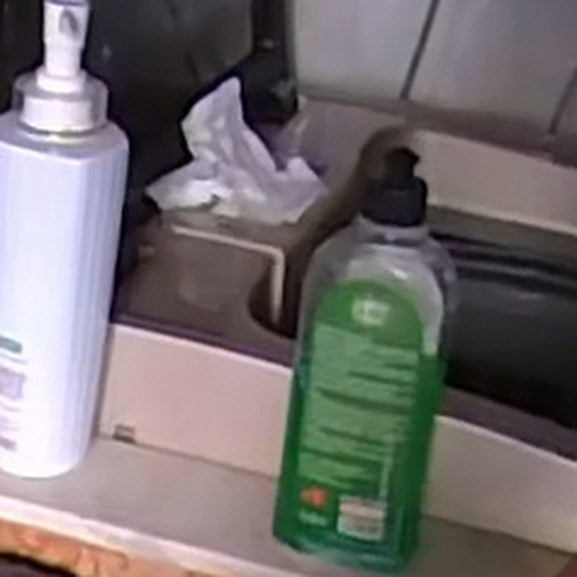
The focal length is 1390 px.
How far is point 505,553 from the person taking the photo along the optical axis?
2.425ft

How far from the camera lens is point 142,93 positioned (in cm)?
119.7

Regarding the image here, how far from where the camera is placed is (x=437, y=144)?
1.239 meters

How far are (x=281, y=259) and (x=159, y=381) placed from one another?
0.541 feet

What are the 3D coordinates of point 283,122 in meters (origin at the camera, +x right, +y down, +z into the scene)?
(-0.004, -0.149, 1.242)

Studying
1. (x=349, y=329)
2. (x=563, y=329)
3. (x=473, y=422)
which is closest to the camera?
(x=349, y=329)

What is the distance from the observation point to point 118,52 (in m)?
1.139

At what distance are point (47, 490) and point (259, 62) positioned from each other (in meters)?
0.578

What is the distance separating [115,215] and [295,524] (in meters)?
0.184

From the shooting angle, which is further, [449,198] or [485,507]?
[449,198]

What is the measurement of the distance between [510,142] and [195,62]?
0.299 metres

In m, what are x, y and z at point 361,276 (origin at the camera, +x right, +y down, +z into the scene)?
(0.036, -0.006, 0.681)

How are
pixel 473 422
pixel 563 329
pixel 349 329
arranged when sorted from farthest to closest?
pixel 563 329 > pixel 473 422 > pixel 349 329

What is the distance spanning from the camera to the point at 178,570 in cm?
74.1

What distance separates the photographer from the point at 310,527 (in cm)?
71.1

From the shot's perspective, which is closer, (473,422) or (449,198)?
(473,422)

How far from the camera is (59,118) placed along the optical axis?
68.8 cm

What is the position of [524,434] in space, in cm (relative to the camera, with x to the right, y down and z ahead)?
(12.7, 7.8, 75.5)

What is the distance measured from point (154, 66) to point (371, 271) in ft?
1.834

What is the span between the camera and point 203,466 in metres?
0.797

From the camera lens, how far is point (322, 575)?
712 millimetres
